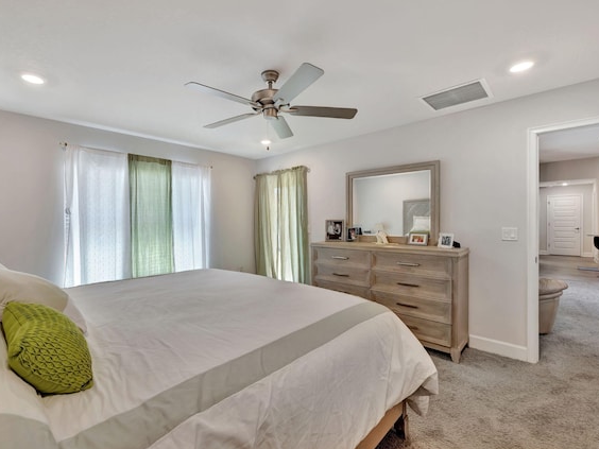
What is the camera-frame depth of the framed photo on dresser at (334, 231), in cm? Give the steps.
Edge pixels: (334, 219), (334, 240)
Physical span across the view ≈ 28.5 cm
Apparent span = 240 − 219 = 21 px
Focal length ≈ 290 px
Depth = focal length × physical span / apparent span = 290 × 28.5 / 21 = 393.6 cm
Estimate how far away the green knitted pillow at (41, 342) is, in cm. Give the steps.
Edge pixels: (42, 304), (42, 395)
Physical span across the view ≈ 27.7 cm
Apparent span = 395 − 304 = 91 px
Depth = focal length × physical span / apparent span = 290 × 27.7 / 91 = 88.3 cm
